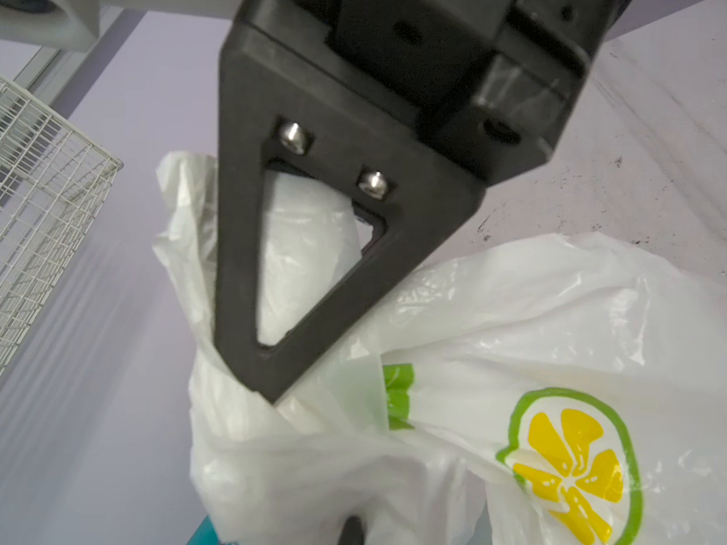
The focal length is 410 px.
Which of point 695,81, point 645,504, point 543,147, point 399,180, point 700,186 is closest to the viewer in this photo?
point 543,147

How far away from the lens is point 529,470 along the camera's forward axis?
0.447 feet

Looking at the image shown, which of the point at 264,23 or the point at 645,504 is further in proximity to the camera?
the point at 645,504

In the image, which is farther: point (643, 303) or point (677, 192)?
point (677, 192)

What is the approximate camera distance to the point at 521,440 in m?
0.14

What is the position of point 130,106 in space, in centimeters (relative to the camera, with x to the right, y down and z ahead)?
(-26.4, -17.4, 49.3)

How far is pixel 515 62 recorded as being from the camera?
0.249 ft

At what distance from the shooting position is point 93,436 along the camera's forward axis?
1.384 ft

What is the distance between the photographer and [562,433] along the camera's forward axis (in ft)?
0.46

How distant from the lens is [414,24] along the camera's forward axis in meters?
0.08

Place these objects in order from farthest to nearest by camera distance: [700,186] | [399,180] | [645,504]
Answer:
[700,186]
[645,504]
[399,180]

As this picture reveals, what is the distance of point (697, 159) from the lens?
376mm

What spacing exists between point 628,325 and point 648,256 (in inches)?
0.99

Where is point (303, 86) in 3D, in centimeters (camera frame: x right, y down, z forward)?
(-1.3, -3.7, 9.3)

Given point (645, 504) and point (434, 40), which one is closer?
point (434, 40)

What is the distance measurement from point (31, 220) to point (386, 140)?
1.434 feet

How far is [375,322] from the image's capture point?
12.1 cm

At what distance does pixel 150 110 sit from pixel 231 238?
49.4cm

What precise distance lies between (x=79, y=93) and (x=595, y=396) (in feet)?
1.76

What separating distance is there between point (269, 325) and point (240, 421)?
0.079 feet

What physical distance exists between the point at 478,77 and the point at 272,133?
0.04 metres

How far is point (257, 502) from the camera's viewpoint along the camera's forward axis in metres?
0.10

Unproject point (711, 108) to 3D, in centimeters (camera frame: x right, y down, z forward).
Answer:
(32.7, -14.3, 39.5)
